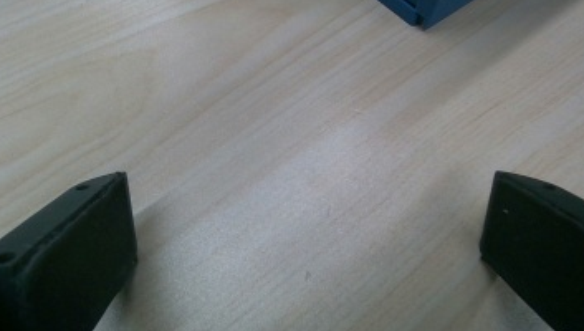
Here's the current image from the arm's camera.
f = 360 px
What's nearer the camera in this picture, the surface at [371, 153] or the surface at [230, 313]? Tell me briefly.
Pretty sure it's the surface at [230, 313].
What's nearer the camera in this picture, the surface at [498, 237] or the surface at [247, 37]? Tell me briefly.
Pretty sure it's the surface at [498, 237].
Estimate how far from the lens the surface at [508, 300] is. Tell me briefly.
I'd say 9.5 cm.
